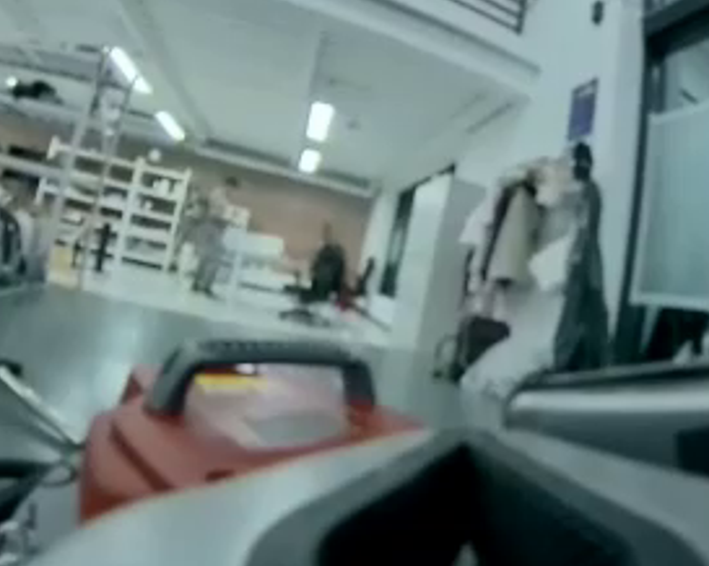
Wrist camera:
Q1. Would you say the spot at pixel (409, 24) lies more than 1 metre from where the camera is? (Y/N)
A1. Y.

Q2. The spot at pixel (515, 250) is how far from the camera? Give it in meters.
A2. 2.15

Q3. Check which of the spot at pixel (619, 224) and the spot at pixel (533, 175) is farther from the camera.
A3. spot at pixel (533, 175)

